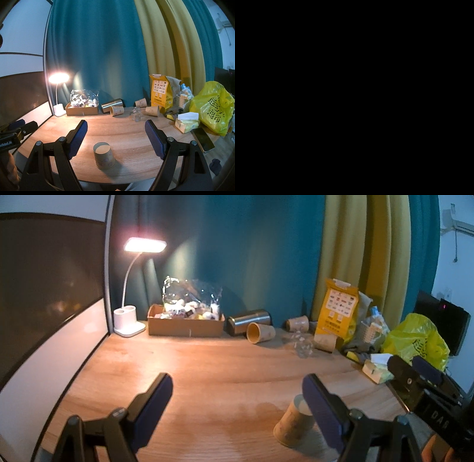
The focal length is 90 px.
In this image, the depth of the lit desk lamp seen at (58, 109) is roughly 63.0cm.
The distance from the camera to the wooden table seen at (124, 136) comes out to 39.7cm.
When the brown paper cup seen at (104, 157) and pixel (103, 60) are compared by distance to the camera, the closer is the brown paper cup seen at (104, 157).
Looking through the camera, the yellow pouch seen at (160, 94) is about 55.3cm away.
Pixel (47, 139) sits 34.0cm from the camera.
